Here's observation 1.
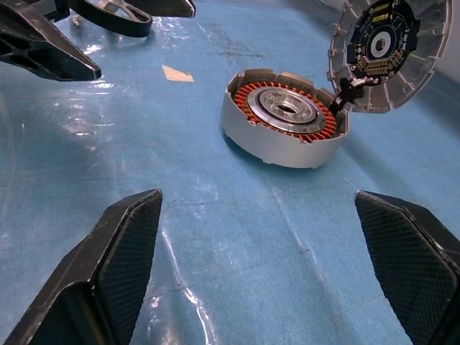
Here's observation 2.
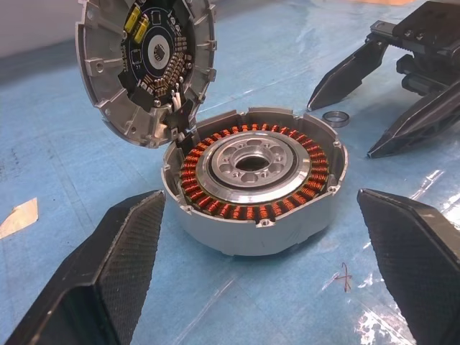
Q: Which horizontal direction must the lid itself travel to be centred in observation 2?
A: Right
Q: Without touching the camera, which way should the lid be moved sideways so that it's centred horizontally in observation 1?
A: Left
